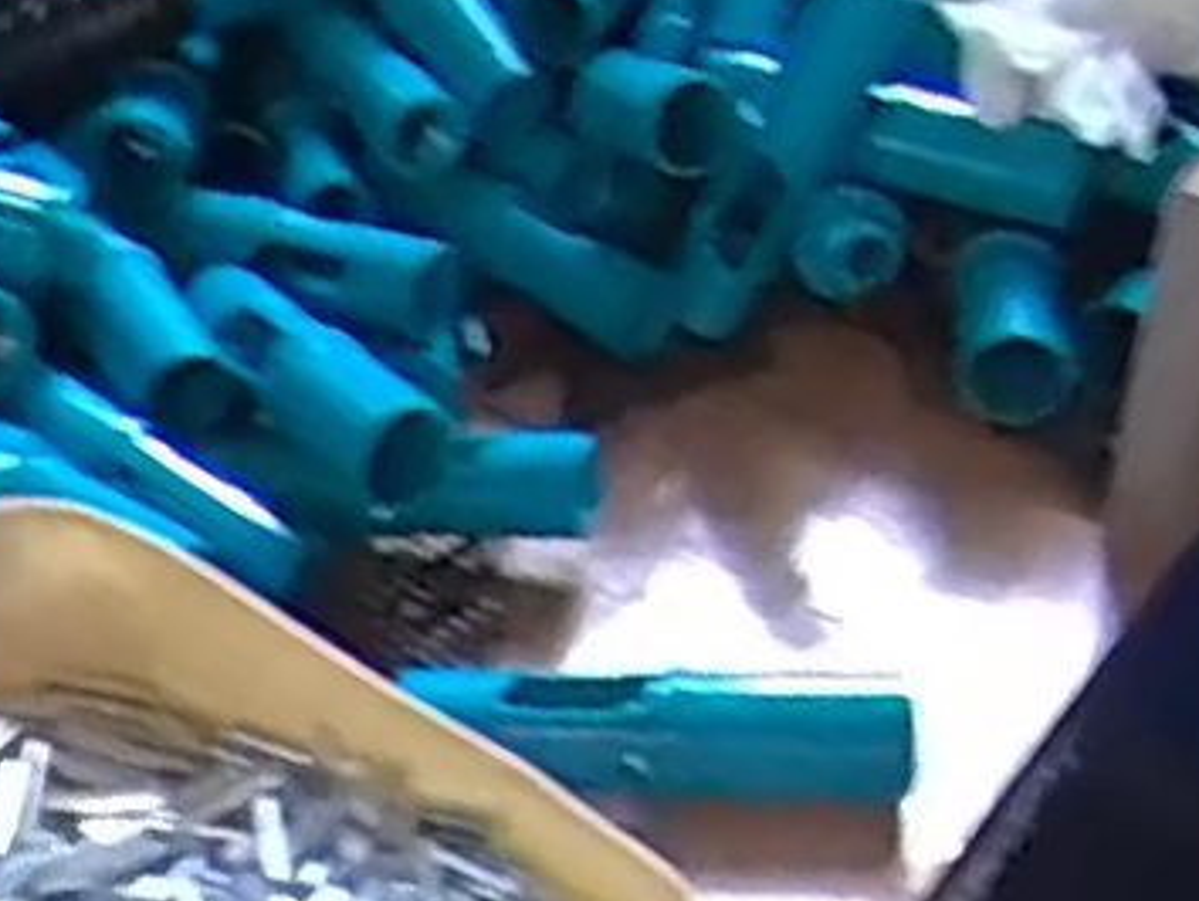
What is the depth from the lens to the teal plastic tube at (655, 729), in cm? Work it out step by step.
Edge pixels: (402, 687), (910, 703)
True size across the line of sight ~ 12.0 cm
Apparent size = sqrt((910 - 402)**2 + (703 - 687)**2) = 508 px
Focal length ~ 2030 px
Depth = focal length * true size / apparent size = 2030 * 12.0 / 508 = 48.0 cm
